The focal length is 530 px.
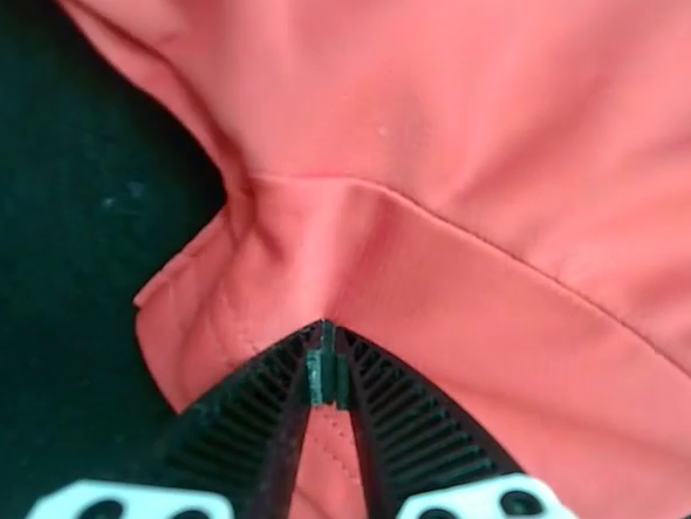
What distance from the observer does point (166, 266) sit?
0.120 m

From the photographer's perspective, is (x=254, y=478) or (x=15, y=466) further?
(x=15, y=466)

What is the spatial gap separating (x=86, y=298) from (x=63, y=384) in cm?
2.3

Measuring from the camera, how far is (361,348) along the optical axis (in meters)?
0.116

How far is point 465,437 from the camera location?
0.091 m

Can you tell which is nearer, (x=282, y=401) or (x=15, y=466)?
(x=282, y=401)

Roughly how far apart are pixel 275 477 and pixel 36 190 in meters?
0.079

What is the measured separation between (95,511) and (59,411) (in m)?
0.066

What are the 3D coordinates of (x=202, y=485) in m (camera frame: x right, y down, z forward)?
(-0.022, 0.035, 0.083)

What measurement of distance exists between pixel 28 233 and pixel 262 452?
0.073 meters

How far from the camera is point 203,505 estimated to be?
0.244 feet

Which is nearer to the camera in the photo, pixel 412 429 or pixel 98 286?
pixel 412 429

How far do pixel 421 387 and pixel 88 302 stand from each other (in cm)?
7.7

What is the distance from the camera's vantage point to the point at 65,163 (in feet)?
0.375

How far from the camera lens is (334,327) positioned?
12.2 centimetres

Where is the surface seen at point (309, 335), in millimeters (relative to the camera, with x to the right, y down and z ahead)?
(-8, 17, 119)

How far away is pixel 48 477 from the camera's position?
0.135m

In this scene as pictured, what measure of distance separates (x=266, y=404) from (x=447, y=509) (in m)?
0.039

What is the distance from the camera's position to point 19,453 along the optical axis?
134 millimetres

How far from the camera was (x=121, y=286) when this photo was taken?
0.399 feet

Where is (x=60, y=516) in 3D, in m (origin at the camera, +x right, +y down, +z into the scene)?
(-0.039, 0.035, 0.073)
